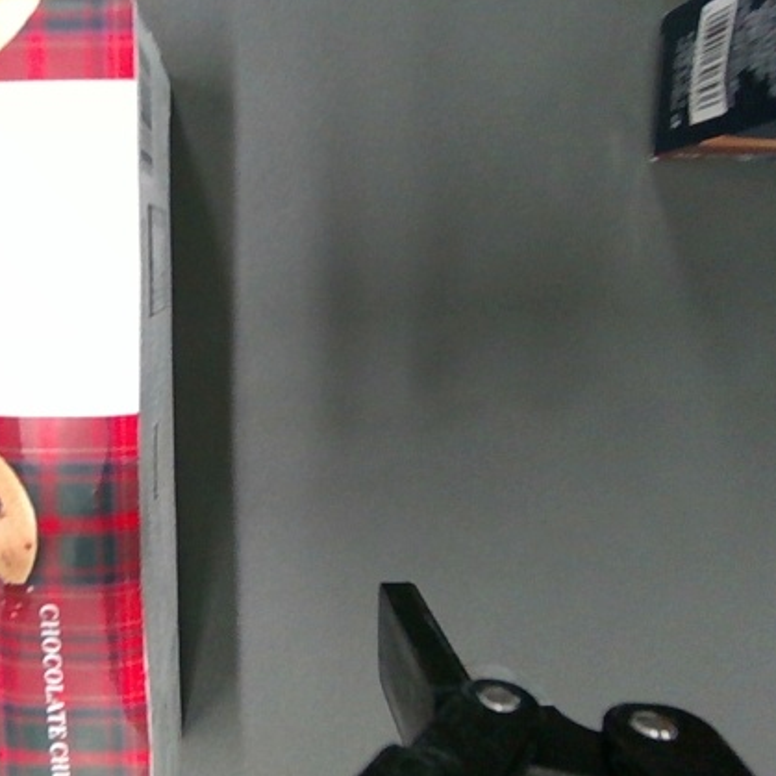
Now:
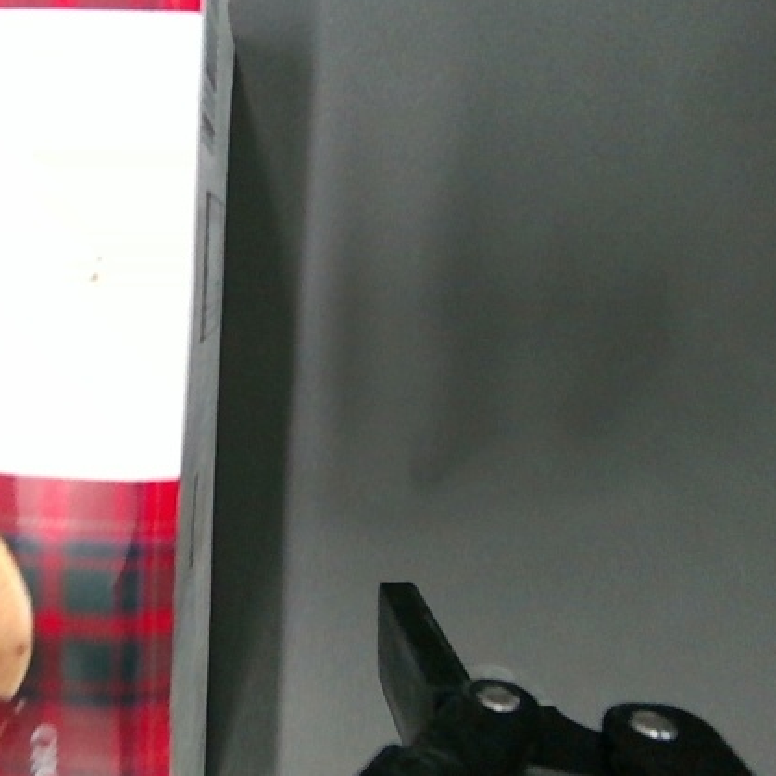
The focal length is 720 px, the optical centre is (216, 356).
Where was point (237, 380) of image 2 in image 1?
[188, 353]
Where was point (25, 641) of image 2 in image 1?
[31, 540]
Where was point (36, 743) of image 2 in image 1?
[43, 616]
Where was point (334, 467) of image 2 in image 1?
[270, 420]
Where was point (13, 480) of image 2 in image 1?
[17, 421]
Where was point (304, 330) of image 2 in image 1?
[239, 310]
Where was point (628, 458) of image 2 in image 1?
[502, 398]
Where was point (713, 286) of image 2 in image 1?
[556, 258]
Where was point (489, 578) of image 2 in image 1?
[400, 503]
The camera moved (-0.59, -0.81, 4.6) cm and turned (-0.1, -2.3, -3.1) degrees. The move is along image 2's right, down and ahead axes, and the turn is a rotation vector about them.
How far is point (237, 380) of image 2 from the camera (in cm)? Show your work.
In image 1: (188, 353)
Lens distortion: small
With the camera's turn undone = (188, 353) rotated by (0.1, 2.3, 3.1) degrees = (217, 351)
Disparity in y = 351 - 380 = -29 px
Pixels from centre = 351 - 356 = -5 px
Depth = (focal length * move down - pixels from centre * move ahead) / disparity = (720 * (-0.81) - (-5) * 4.6) / (-29) = (-583.2 - (-23)) / (-29) = -560.2 / (-29) = 19.3 cm
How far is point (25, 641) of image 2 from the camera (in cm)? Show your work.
In image 1: (31, 540)
Lens distortion: small
With the camera's turn undone = (31, 540) rotated by (0.1, 2.3, 3.1) degrees = (52, 527)
Disparity in y = 527 - 641 = -114 px
Pixels from centre = 527 - 356 = 171 px
Depth = (focal length * move down - pixels from centre * move ahead) / disparity = (720 * (-0.81) - 171 * 4.6) / (-114) = (-583.2 - 786.6) / (-114) = -1369.8 / (-114) = 12.0 cm
